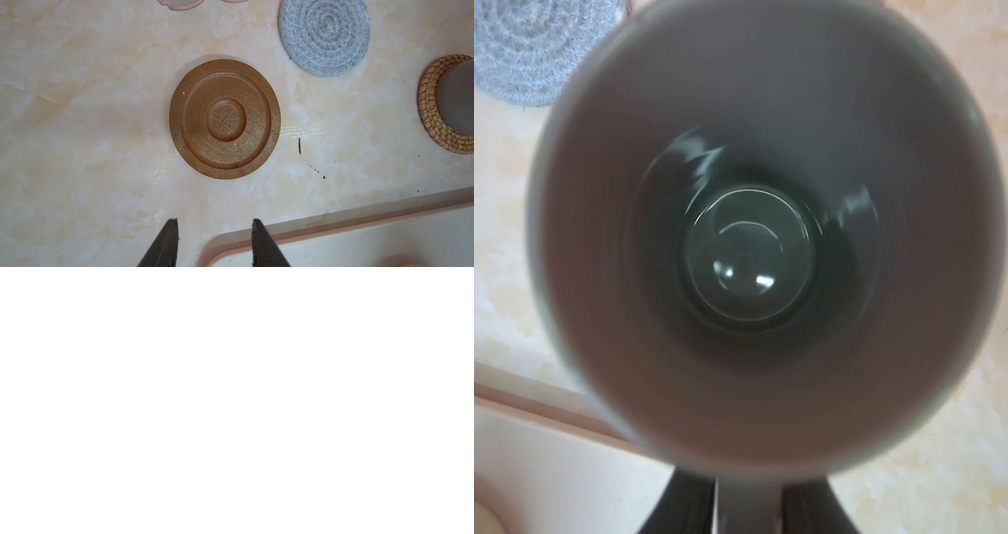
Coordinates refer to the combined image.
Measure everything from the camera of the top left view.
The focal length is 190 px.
Operator: Describe the move, relative to the hand, that would put the fingertips at the brown disc coaster seen at (224, 118). In cm, please. Reply in plain English.
Robot: 1.3 centimeters to the right, 0.0 centimeters up and 11.0 centimeters forward in the hand's frame.
Operator: Still short of the rattan coaster seen at (429, 125) after the jaws advance 30 centimeters straight ahead?
Robot: No
Operator: I need to line up with the rattan coaster seen at (429, 125). How far sideways? In cm, please. Reply in plain English.
Robot: That's 24.4 centimeters to the right.
